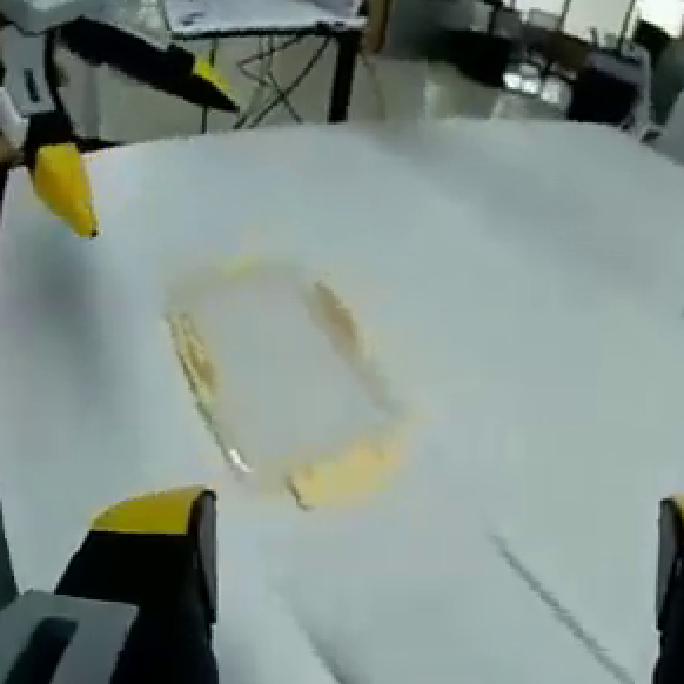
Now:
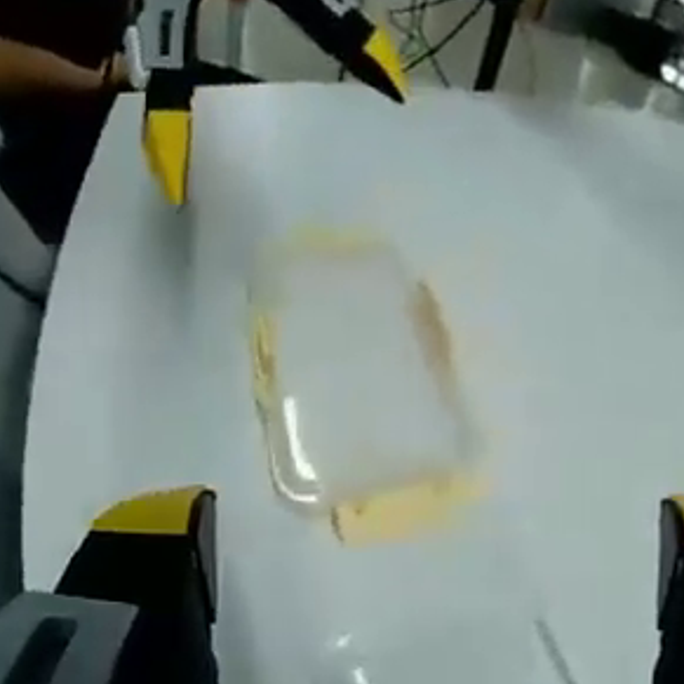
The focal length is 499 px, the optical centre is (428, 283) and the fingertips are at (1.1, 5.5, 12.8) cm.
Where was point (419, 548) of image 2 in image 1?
[372, 502]
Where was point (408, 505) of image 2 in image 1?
[354, 470]
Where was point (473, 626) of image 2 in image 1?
[438, 559]
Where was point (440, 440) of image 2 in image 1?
[370, 414]
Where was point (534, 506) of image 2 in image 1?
[466, 454]
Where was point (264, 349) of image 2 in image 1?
[199, 359]
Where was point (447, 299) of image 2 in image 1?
[346, 294]
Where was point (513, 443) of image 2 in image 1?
[433, 405]
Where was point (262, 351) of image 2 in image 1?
[197, 361]
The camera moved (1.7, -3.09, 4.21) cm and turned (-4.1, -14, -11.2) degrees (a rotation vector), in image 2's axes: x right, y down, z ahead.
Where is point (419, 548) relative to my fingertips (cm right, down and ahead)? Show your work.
Same point in image 1: (372, 502)
Lens distortion: too large to triangulate
Depth ~ 21.0 cm
Right of the camera ~ -0.4 cm
Down from the camera ~ 12.4 cm
Offset = (right, down, depth) - fingertips = (-0.4, 12.4, 21.0) - (1.1, 5.5, 12.8) = (-1.5, 6.9, 8.2) cm
If I closed now, would that point be between the fingertips? no
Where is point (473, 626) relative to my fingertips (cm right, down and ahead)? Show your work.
Same point in image 1: (438, 559)
Lens distortion: too large to triangulate
Depth ~ 18.6 cm
Right of the camera ~ 2.0 cm
Down from the camera ~ 15.5 cm
Offset = (right, down, depth) - fingertips = (2.0, 15.5, 18.6) - (1.1, 5.5, 12.8) = (0.9, 10.0, 5.8) cm
If I closed now, would that point be between the fingertips? no
